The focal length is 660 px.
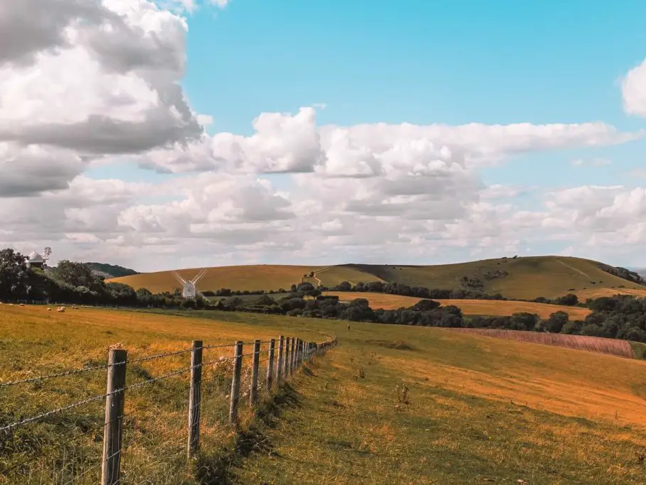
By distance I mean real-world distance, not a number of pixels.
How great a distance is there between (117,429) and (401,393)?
22.1 metres

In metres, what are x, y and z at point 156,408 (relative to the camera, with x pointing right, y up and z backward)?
(-4.49, -4.47, -17.80)

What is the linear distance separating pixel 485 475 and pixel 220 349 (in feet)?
77.0

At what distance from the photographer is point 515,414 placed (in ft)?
92.9

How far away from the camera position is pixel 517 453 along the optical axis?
18.6 metres

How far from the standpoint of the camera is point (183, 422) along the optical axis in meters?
14.2

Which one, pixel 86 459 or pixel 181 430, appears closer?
pixel 86 459

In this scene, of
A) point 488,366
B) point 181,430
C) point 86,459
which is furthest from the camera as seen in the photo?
point 488,366

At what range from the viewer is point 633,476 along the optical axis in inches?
678

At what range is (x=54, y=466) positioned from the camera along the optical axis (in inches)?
387

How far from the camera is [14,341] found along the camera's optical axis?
26.8 m

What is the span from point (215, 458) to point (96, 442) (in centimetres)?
226

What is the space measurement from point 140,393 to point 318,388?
27.5 ft

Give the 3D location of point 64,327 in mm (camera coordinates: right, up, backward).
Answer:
(-17050, -5587, -43599)

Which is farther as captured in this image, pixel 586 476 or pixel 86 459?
pixel 586 476

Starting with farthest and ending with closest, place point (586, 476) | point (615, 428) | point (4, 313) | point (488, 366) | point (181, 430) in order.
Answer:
point (488, 366)
point (4, 313)
point (615, 428)
point (586, 476)
point (181, 430)

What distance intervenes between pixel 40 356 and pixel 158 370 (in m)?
4.18

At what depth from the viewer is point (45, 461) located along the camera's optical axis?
10.7 m

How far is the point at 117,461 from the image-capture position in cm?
896

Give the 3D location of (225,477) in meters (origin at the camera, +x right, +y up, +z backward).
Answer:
(-1.67, -4.01, -11.28)

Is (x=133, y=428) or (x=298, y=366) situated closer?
(x=133, y=428)

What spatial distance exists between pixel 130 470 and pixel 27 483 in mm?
1450

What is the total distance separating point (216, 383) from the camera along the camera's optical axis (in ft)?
73.5
